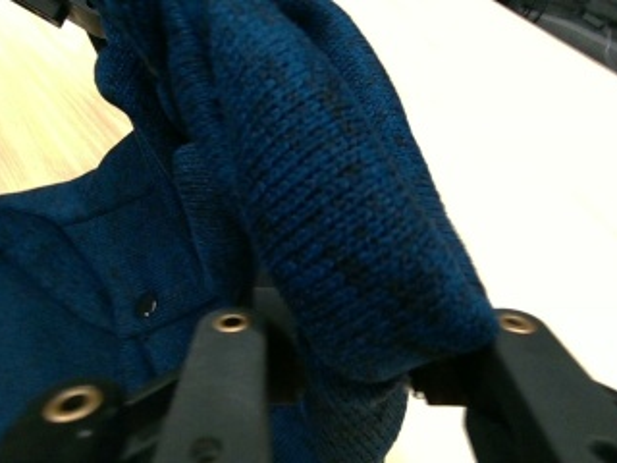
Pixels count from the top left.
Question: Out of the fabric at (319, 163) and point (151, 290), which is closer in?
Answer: It looks like the fabric at (319, 163) is nearer.

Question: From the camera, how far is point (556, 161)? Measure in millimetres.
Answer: Around 298mm.

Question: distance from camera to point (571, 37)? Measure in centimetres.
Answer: Estimated at 160.7cm.

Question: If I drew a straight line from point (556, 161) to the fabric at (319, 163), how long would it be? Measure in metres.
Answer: 0.296m

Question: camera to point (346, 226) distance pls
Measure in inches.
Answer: Depth: 2.5in.

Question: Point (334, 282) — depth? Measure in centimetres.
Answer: 6.5cm.

